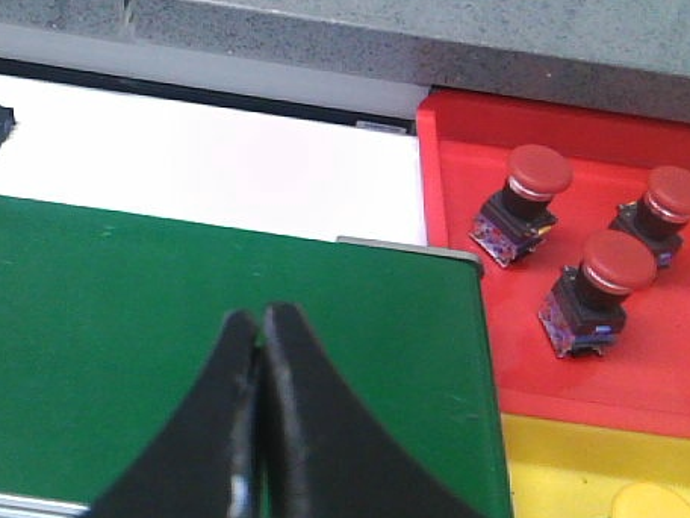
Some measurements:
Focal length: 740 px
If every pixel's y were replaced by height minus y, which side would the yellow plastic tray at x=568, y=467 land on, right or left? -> Right
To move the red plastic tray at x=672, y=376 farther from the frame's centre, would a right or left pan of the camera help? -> Left
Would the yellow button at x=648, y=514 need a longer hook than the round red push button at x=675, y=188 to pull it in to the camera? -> No
